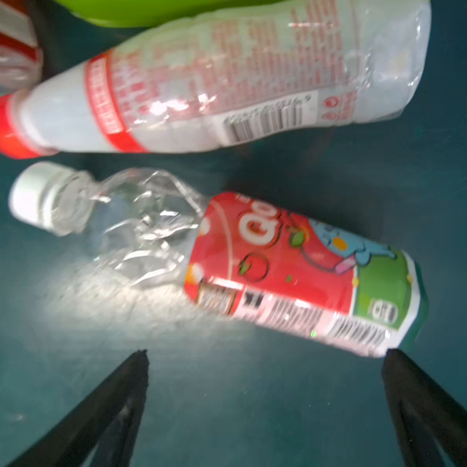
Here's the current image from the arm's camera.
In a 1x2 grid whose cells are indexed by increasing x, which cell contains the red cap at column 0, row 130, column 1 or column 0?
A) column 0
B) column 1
A

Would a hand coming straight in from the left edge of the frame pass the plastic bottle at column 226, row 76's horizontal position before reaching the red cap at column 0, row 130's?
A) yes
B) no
B

